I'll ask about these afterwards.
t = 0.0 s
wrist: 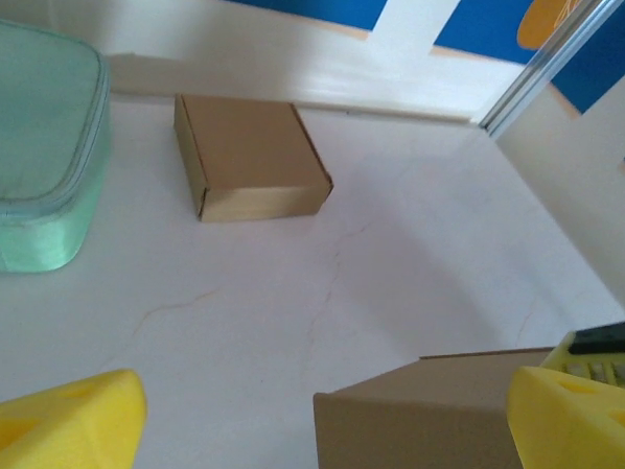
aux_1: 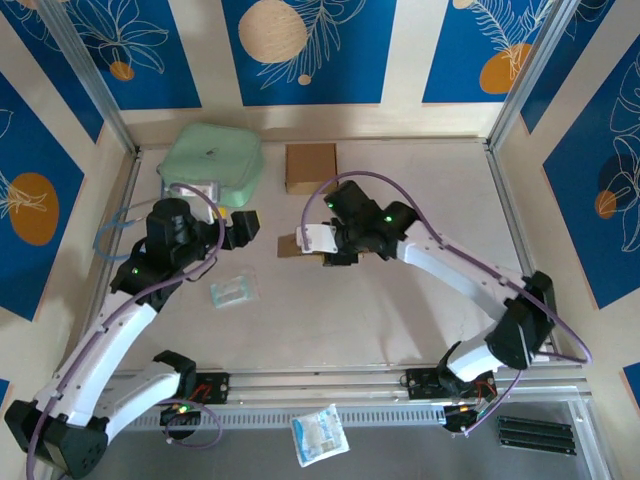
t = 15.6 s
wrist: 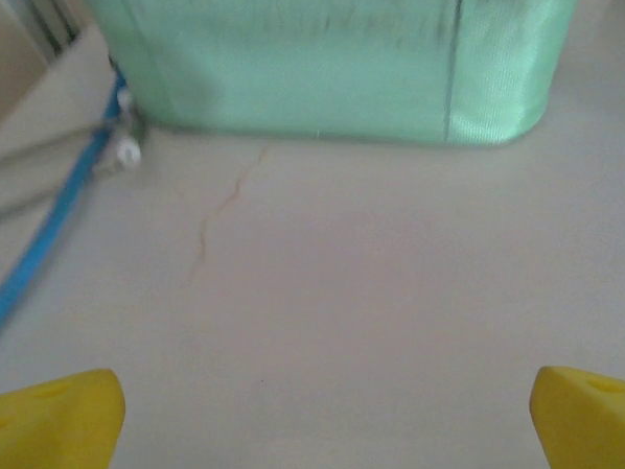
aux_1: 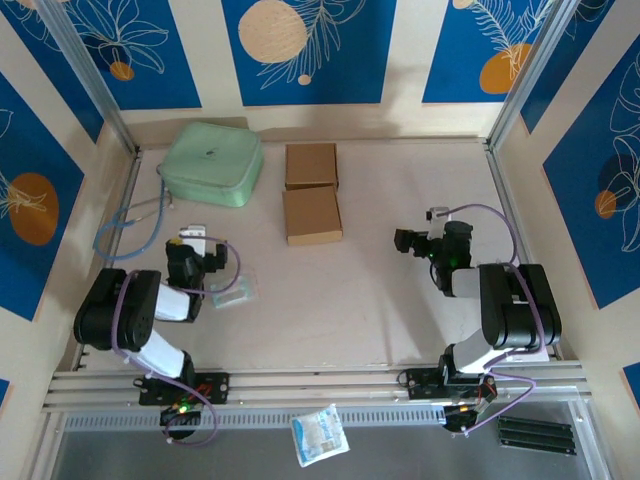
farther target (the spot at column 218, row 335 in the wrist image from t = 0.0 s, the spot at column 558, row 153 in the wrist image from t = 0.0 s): The spot at column 558, row 153 in the wrist image from t = 0.0 s.
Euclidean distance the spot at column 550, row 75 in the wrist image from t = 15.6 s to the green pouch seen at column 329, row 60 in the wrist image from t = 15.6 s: 4.1 inches.
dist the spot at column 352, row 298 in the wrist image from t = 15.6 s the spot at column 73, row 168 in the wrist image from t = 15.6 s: 6.7 inches.
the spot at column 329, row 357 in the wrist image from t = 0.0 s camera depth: 16.2 inches.
